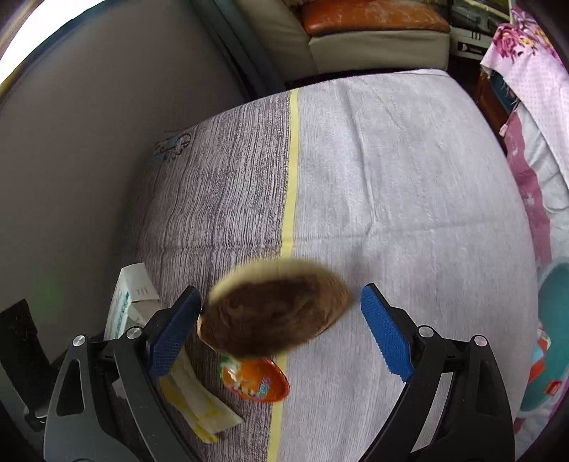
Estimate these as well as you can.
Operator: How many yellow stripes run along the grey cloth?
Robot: There is one yellow stripe.
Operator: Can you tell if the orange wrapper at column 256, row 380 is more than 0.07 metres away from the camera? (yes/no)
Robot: Yes.
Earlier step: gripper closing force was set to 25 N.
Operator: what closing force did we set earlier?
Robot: The closing force was set to 25 N.
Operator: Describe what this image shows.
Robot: A black two-fingered gripper is over a grey cloth with a yellow stripe, near a brown object with a pale rim and a small shiny orange item, with pink floral fabric off to the right.
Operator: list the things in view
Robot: gripper fingers, grey striped cloth, brown object with pale rim, shiny orange item, white and yellow item, pink floral fabric, teal item, brown cushion
